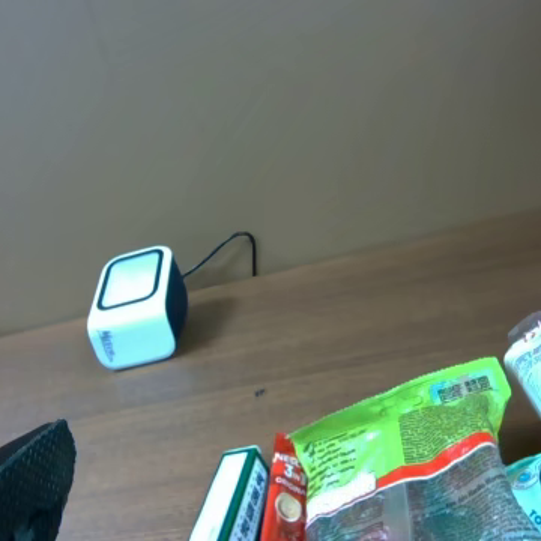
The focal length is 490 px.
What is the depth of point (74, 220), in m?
0.632
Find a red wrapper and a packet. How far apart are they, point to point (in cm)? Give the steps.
Red wrapper: at (284, 519), depth ≈ 28.5 cm
Packet: at (400, 463), depth ≈ 26.4 cm
Offset across the image ≈ 7.6 cm
Depth offset = 28.5 − 26.4 = 2.1 cm
Distance = √(offset across the image² + depth offset²) = √(7.6² + 2.1²) = 7.9 cm
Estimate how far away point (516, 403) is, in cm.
33.4
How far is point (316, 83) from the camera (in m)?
0.552
